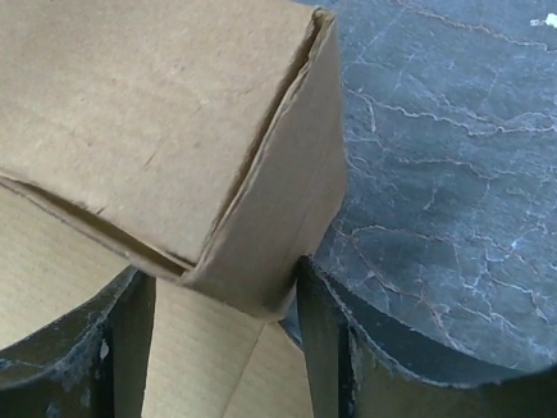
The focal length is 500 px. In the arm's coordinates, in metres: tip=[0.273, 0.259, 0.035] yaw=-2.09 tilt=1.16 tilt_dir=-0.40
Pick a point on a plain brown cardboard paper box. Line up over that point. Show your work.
Plain brown cardboard paper box: pixel (155, 100)
Going straight down, the gripper lands at: (224, 272)
Error right in the picture ~ 0.006 m (as if seen from straight overhead; perspective puts the point's pixel left of the landing spot)
Error up in the picture ~ 0.022 m
Picture right, in the arm's axes = (cos(yaw), sin(yaw)) = (cos(-2.09), sin(-2.09)) = (-0.496, -0.868)
Picture up, in the arm's axes = (-sin(yaw), cos(yaw)) = (0.868, -0.496)
Move = error right * picture right + error up * picture up = 0.006 * (-0.496, -0.868) + 0.022 * (0.868, -0.496) = (0.016, -0.016) m
New position = tip + move = (0.273, 0.259) + (0.016, -0.016) = (0.289, 0.243) m
Distance to move = sqrt(0.016**2 + (-0.016)**2) = 0.023 m
Lined up before the move (within 0.02 m)? 0.023 >= 0.02, so no
